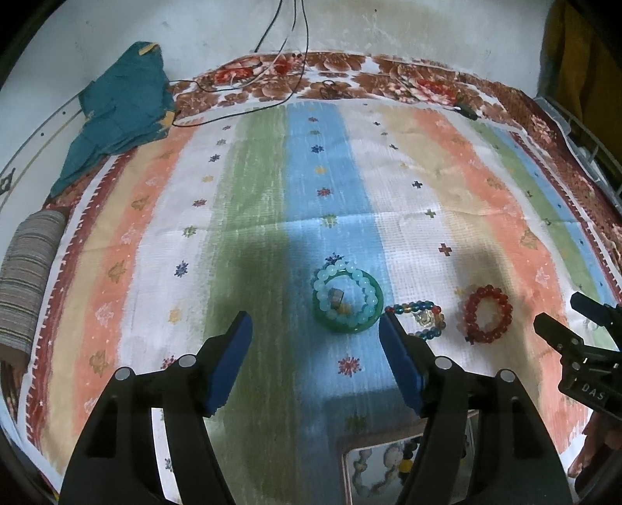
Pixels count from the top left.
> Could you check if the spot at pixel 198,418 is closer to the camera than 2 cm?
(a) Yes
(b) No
b
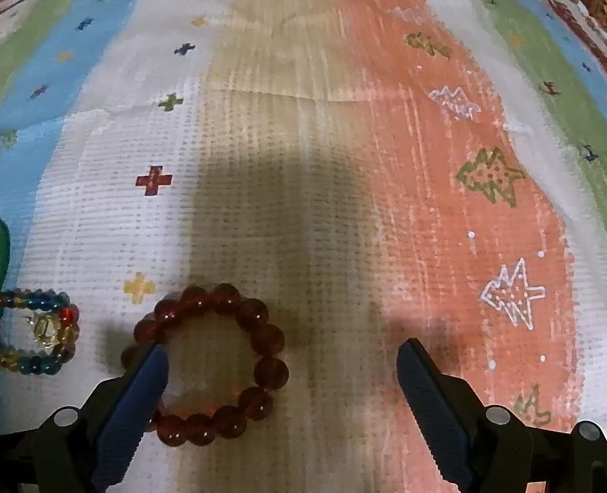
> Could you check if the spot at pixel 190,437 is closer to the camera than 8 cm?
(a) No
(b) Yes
a
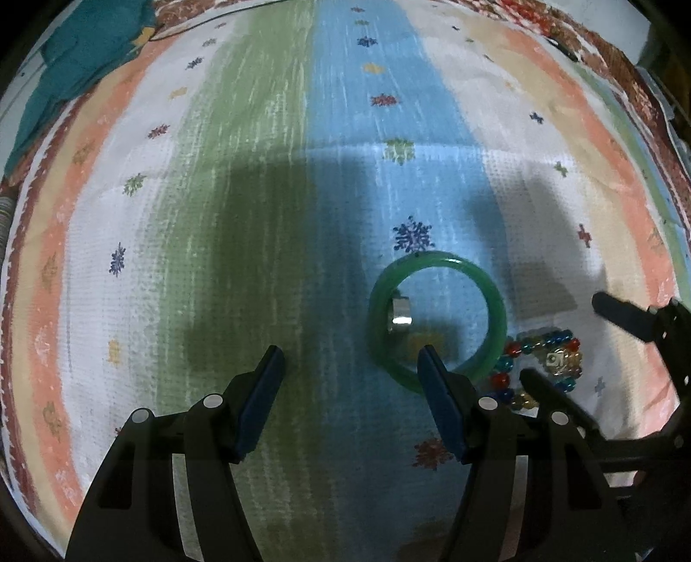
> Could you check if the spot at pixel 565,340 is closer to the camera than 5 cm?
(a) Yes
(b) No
b
